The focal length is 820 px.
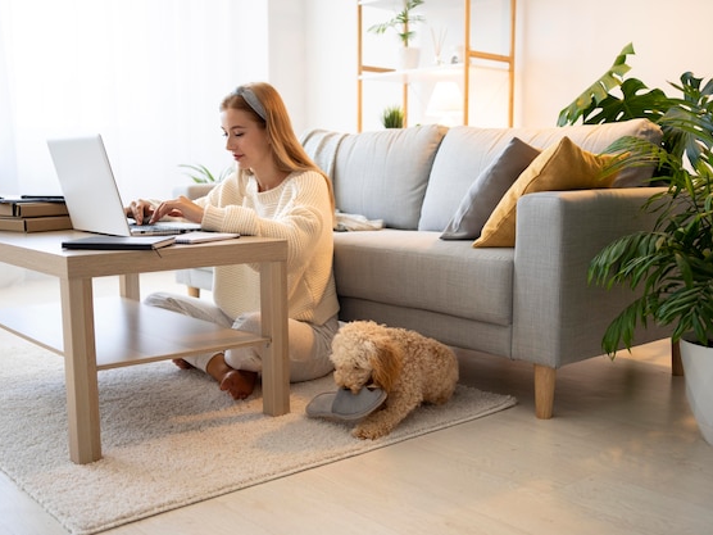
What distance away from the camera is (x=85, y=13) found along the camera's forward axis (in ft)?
15.3

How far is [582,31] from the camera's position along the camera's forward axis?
392 cm

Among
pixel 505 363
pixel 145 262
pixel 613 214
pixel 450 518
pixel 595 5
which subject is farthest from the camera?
pixel 595 5

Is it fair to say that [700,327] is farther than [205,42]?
No

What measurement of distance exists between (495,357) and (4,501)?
1691 mm

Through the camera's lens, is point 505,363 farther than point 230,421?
Yes

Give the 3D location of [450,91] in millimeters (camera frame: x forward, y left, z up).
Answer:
(4289, -492, 917)

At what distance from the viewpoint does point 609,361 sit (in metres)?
2.76

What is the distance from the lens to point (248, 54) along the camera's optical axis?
17.8ft

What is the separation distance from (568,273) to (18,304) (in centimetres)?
275

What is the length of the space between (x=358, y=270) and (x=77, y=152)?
0.92 meters

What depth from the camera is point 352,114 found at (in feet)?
17.1

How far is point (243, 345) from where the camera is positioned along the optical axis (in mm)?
1978

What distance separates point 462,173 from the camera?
9.59ft

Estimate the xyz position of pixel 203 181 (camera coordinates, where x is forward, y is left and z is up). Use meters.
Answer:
(5.09, 0.95, 0.53)

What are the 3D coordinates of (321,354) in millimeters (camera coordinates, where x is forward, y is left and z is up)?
(2354, 101, -250)

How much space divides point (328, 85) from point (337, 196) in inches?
84.7

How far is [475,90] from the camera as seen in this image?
4.43m

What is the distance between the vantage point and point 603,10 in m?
3.83

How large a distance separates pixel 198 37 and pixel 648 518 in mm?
4431

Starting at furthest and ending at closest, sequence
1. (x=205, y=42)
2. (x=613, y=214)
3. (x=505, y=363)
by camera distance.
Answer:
(x=205, y=42)
(x=505, y=363)
(x=613, y=214)

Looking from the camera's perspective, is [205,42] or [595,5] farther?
[205,42]

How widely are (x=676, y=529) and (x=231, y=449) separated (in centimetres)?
92
